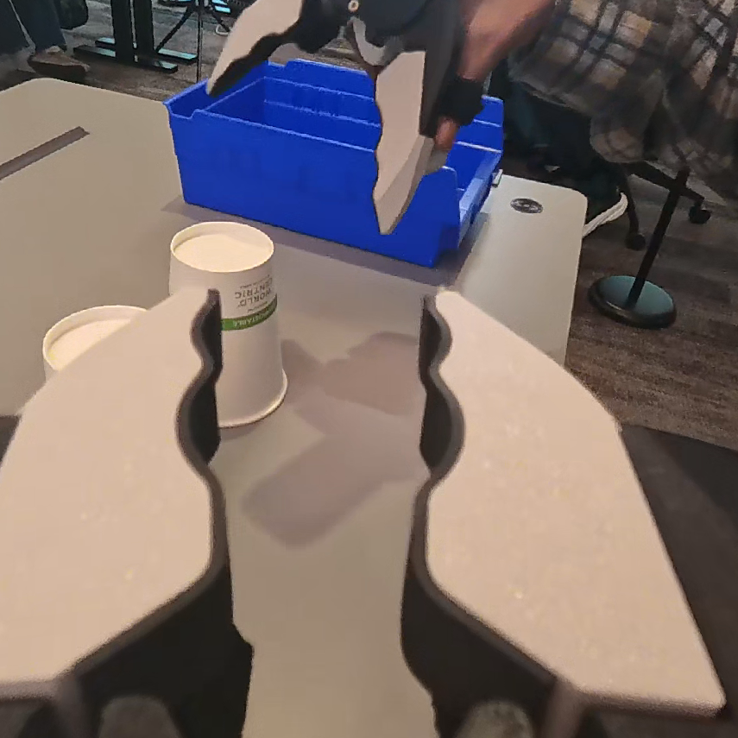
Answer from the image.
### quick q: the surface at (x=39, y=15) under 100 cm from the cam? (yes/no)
No.

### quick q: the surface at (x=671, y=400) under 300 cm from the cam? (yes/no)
Yes.

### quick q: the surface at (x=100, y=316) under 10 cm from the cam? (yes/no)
No.

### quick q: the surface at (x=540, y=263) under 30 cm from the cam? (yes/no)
No.

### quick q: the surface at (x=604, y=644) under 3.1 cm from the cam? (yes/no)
No.

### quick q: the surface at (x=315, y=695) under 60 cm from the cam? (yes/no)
Yes.

